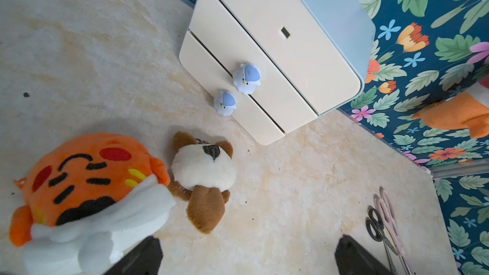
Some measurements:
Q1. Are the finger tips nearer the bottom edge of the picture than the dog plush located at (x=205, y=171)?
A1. yes

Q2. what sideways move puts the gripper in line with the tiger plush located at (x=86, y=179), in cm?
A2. left by 11.6 centimeters

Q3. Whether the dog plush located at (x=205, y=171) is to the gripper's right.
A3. no

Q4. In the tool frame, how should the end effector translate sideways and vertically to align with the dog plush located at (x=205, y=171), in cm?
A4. left by 5.0 centimeters / down by 3.0 centimeters

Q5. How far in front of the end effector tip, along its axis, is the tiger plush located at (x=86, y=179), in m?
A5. approx. 0.043 meters

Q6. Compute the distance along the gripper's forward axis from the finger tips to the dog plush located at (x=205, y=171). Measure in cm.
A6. approx. 10.0 centimeters

